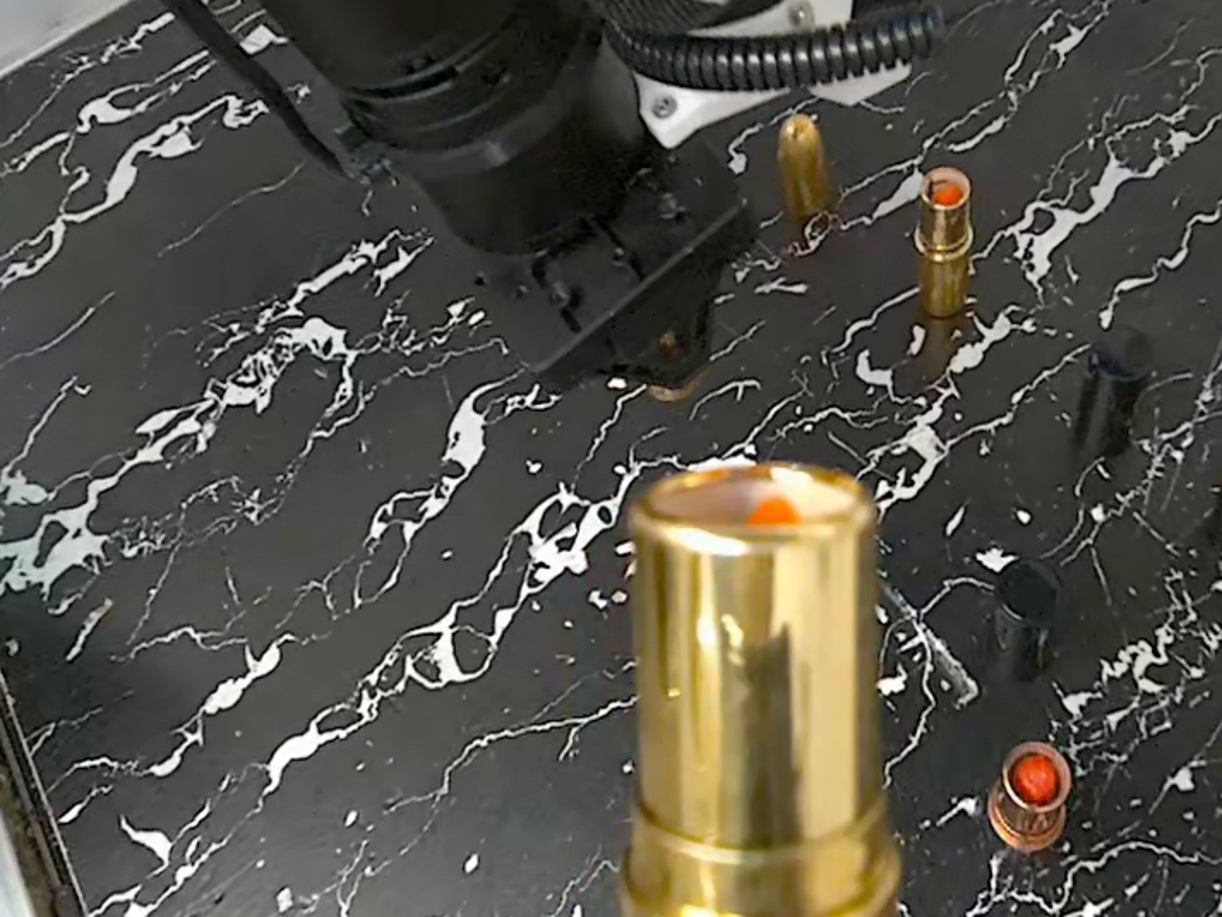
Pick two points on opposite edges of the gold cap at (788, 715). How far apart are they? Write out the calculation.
True size ~ 1.5 cm
Edge pixels: (640, 715), (880, 715)
Size in the image = 880 - 640 = 240 px
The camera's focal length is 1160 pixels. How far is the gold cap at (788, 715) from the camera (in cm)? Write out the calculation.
Distance from the camera = focal length * true size / size in the image = 1160 * 1.5 / 240 = 7.2 cm
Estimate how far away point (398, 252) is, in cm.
46.9
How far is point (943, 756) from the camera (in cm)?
35.0
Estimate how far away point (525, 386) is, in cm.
43.1
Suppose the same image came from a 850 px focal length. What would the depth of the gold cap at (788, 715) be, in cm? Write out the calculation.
Distance from the camera = focal length * true size / size in the image = 850 * 1.5 / 240 = 5.3 cm
